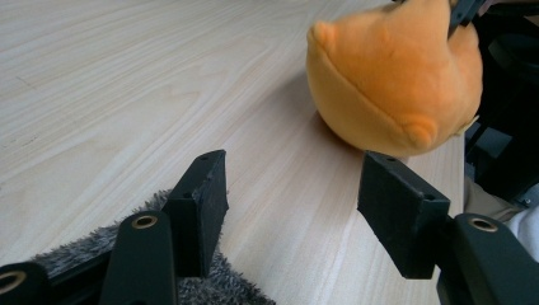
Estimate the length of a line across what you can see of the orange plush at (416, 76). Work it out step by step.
Real span ≈ 11.7 cm
Opposite edges: (315, 100), (482, 61)
Span in pixels = √((482 − 315)² + (100 − 61)²) = 171 px
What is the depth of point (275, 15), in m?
0.352
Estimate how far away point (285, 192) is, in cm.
19.0
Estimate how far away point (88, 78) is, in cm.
21.1
